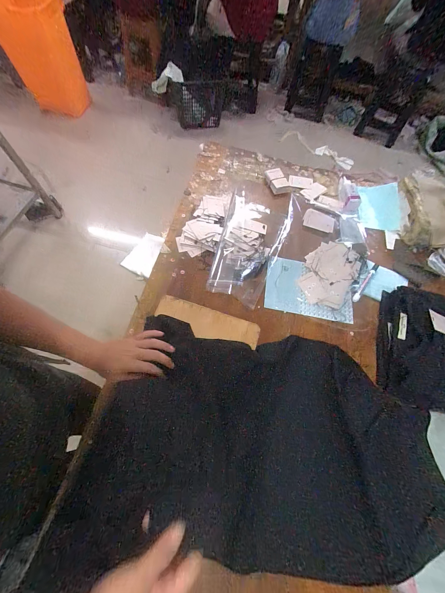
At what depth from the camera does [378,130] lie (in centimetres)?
197.0

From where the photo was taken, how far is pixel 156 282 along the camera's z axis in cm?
62.3

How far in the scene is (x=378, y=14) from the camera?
1.50 meters

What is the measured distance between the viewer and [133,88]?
2.02 metres

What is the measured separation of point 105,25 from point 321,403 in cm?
292.6

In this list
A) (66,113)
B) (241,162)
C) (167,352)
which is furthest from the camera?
(66,113)

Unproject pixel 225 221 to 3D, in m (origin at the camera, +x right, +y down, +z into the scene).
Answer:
(0.009, -0.219, 0.706)

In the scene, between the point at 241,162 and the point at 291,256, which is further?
the point at 241,162

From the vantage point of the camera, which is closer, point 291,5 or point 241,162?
point 241,162

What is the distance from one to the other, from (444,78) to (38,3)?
2704 millimetres

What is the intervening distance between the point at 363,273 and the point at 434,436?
0.40m

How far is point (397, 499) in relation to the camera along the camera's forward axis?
1.489 feet

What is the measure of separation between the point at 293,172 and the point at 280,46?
1.47 m

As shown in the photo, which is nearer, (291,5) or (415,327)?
(415,327)

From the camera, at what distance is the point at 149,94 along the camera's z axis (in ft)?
6.29

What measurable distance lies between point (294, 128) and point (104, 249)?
5.995 feet

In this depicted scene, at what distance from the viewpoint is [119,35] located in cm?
188.9

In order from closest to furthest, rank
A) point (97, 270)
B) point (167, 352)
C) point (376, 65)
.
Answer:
1. point (167, 352)
2. point (97, 270)
3. point (376, 65)

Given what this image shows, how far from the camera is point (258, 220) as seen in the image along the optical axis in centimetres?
72.5

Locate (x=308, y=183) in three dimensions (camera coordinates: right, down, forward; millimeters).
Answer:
(276, -361, 769)

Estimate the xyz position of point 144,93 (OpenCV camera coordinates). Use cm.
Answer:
(-63.2, -165.6, 196.3)

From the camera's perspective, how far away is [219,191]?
0.76 m

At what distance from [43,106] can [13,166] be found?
0.83 meters
